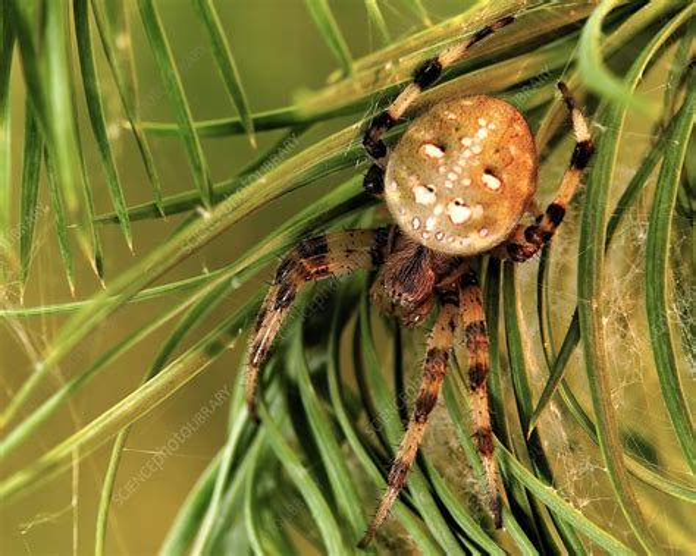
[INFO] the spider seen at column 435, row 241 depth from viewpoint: 9.9 cm
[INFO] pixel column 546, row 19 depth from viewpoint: 8.4 cm
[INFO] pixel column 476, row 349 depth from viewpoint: 9.4 cm
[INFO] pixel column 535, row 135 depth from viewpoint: 8.6 cm
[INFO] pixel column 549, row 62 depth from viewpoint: 8.6 cm
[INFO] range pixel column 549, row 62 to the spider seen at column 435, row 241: 1.9 cm
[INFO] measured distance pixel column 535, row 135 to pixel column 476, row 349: 1.7 cm
